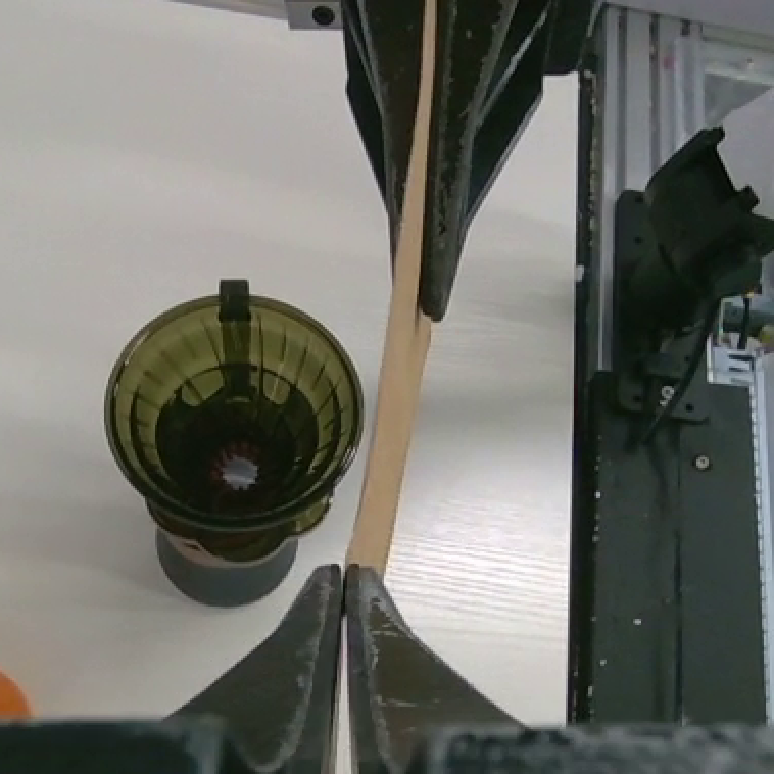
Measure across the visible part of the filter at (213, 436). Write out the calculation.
Real span ≈ 10.2 cm
Endpoints: (112, 382), (329, 499)
Span in pixels = √((329 - 112)² + (499 - 382)²) = 247 px
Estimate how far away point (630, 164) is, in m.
0.665
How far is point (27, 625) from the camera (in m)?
0.493
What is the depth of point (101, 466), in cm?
53.3
